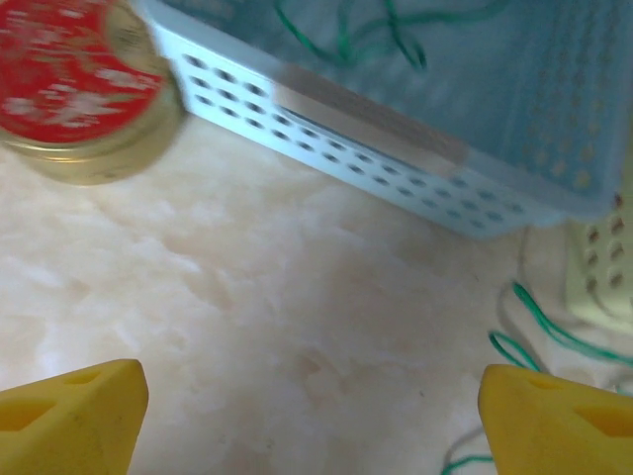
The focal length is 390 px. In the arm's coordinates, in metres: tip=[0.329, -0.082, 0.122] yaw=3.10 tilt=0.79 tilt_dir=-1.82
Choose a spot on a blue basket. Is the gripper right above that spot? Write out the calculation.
Blue basket: pixel (526, 86)
Spot straight below the gripper: (268, 373)
Gap right in the picture ≈ 0.167 m
Gap up in the picture ≈ 0.185 m
Picture right, in the arm's axes = (cos(yaw), sin(yaw)) = (cos(3.10), sin(3.10)) = (-0.999, 0.042)
Picture up, in the arm's axes = (-sin(yaw), cos(yaw)) = (-0.042, -0.999)
Move = gap right × picture right + gap up × picture up = 0.167 × (-0.999, 0.042) + 0.185 × (-0.042, -0.999) = (-0.175, -0.178) m
Target = tip + move = (0.329, -0.082) + (-0.175, -0.178) = (0.154, -0.260) m
Distance to move = √((-0.175)² + (-0.178)²) = 0.250 m
Lined up (within 0.02 m)? 0.250 ≥ 0.02, so no
